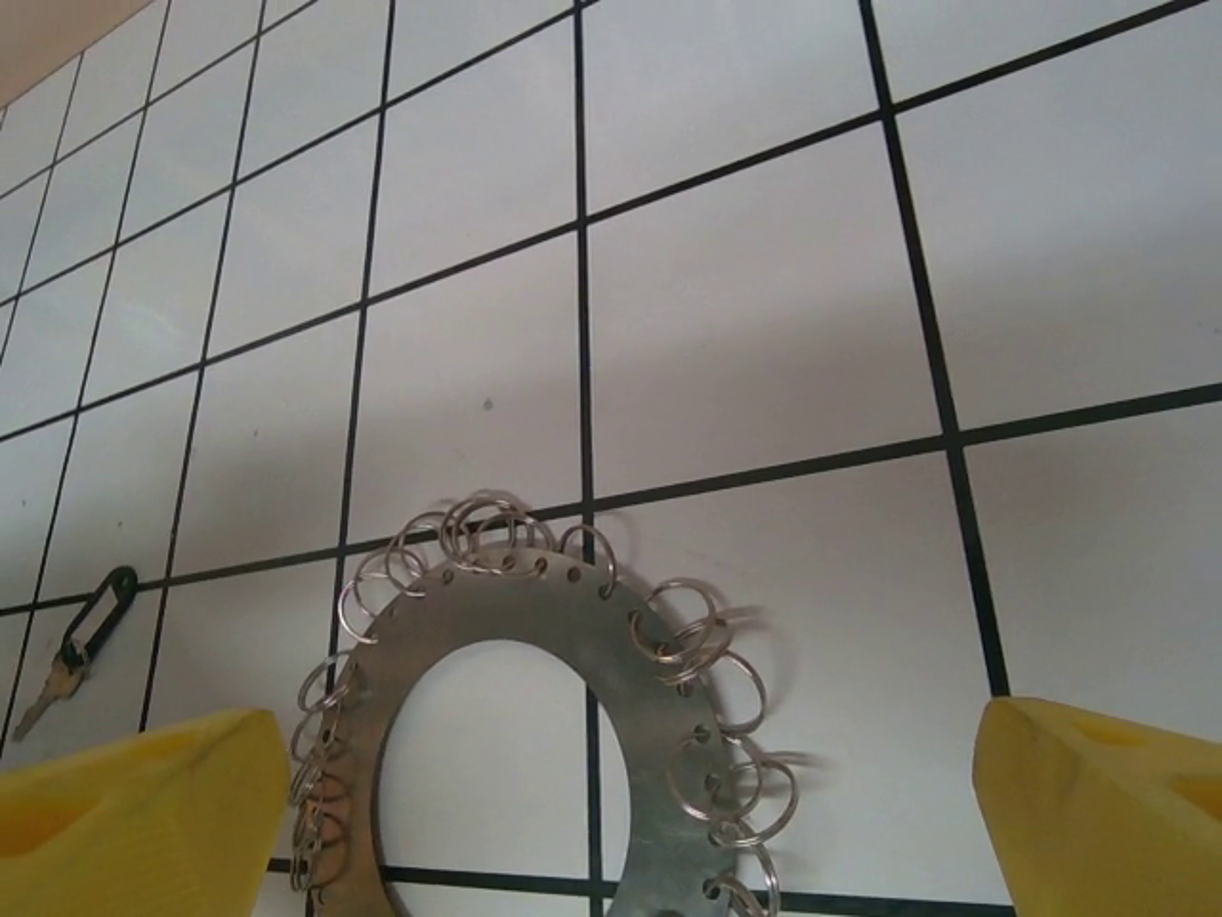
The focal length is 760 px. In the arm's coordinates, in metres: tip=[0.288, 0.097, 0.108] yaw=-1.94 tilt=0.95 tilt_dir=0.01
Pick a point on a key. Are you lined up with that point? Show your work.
Key: at (81, 640)
Going straight down, the gripper lands at: (823, 755)
Gap right in the image ~ -0.306 m
Gap up in the image ~ 0.052 m
Image right, in the arm's axes = (cos(yaw), sin(yaw)) = (cos(-1.94), sin(-1.94)) = (-0.361, -0.933)
Image up, in the arm's axes = (-sin(yaw), cos(yaw)) = (0.933, -0.361)
Move = gap right * image right + gap up * image up = -0.306 * (-0.361, -0.933) + 0.052 * (0.933, -0.361) = (0.159, 0.267) m
Goal = tip + move = (0.288, 0.097) + (0.159, 0.267) = (0.447, 0.364) m
Distance to move = sqrt(0.159**2 + 0.267**2) = 0.311 m
Lined up (within 0.02 m)? 0.311 >= 0.02, so no
